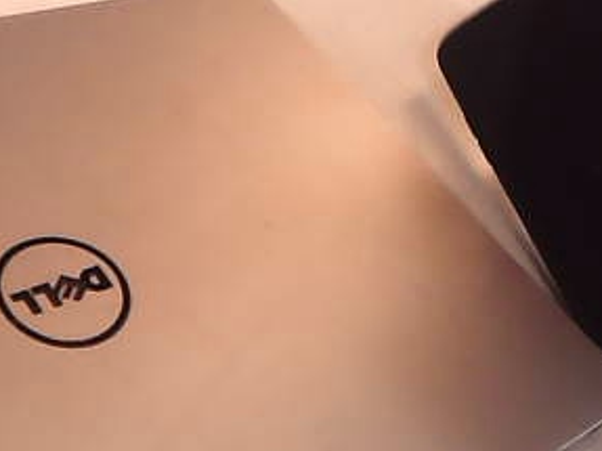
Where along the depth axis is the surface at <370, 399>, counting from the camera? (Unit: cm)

Approximately 28.6 centimeters

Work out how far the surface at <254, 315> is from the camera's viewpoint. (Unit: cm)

Approximately 29.0 centimeters

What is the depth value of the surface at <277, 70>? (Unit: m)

Approximately 0.381 meters

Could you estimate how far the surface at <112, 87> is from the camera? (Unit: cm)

Approximately 33.7 centimeters

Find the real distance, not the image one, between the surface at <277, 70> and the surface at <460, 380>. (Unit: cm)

Approximately 14.5 centimeters

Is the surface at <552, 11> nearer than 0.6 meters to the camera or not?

Yes

